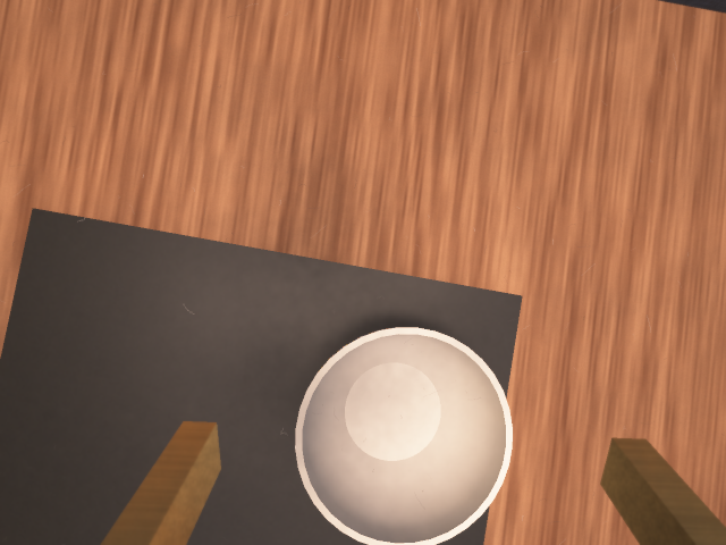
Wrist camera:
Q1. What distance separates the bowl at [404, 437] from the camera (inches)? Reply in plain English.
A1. 8.9 inches from the camera.

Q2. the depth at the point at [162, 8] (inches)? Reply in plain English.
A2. Depth: 9.0 inches.

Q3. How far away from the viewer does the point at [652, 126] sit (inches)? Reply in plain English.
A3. Approximately 9.8 inches.

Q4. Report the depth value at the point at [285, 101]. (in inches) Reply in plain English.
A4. The depth is 9.1 inches.

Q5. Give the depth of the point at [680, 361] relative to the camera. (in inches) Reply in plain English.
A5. 9.6 inches or so.

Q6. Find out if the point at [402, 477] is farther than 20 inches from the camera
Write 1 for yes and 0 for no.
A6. 0

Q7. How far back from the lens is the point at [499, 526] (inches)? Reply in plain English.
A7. Close to 9.2 inches.

